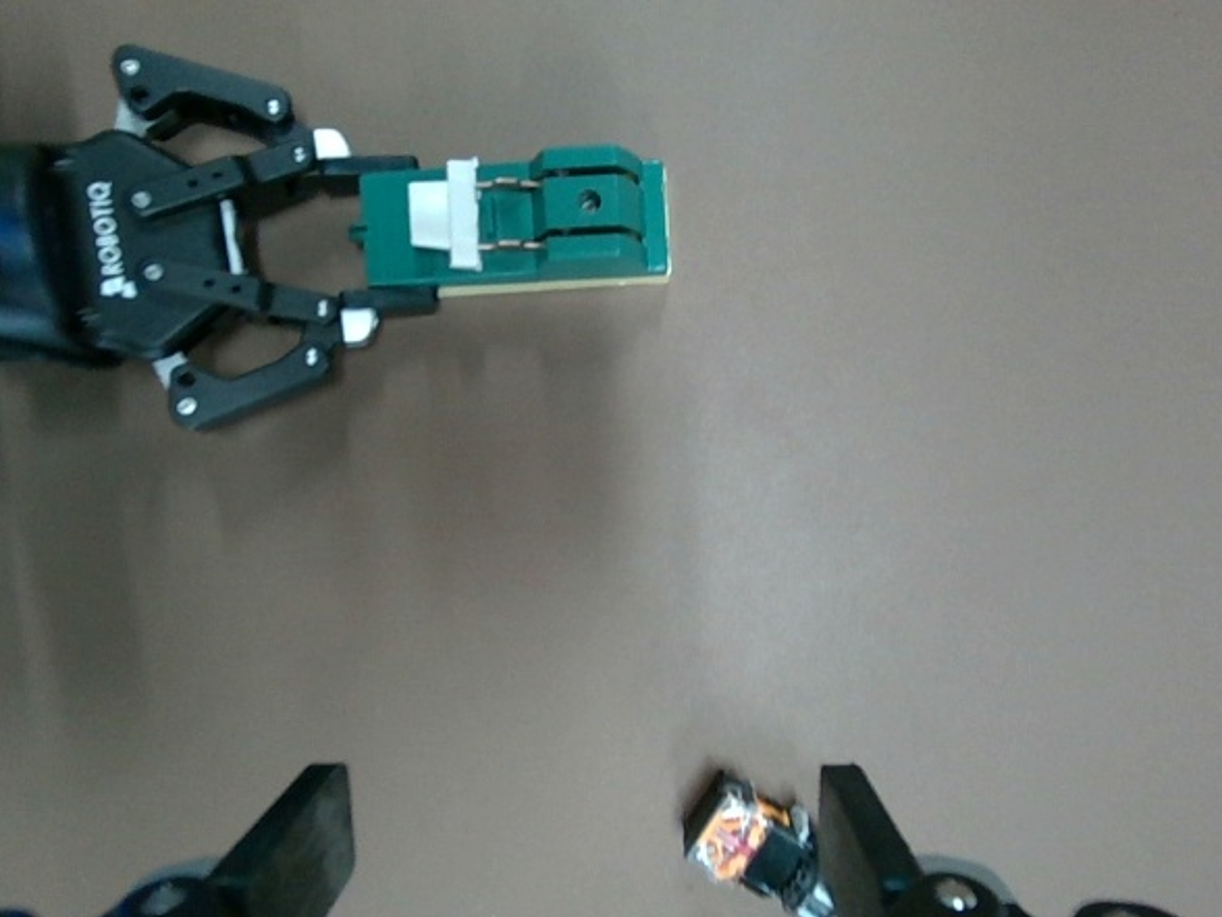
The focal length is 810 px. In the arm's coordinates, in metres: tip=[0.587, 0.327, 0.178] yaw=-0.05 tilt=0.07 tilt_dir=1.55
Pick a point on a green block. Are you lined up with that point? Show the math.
Green block: at (576, 217)
Where the gripper would land: (611, 617)
Error right in the image ≈ -0.010 m
Error up in the image ≈ 0.158 m
Image right, in the arm's axes = (cos(yaw), sin(yaw)) = (cos(-0.05), sin(-0.05)) = (0.999, -0.050)
Image up, in the arm's axes = (-sin(yaw), cos(yaw)) = (0.050, 0.999)
Move = error right × image right + error up × image up = -0.010 × (0.999, -0.050) + 0.158 × (0.050, 0.999) = (-0.002, 0.158) m
Target = tip + move = (0.587, 0.327) + (-0.002, 0.158) = (0.585, 0.485) m
Length of the move = √((-0.002)² + 0.158²) = 0.158 m
Lined up (within 0.02 m)? 0.158 ≥ 0.02, so no
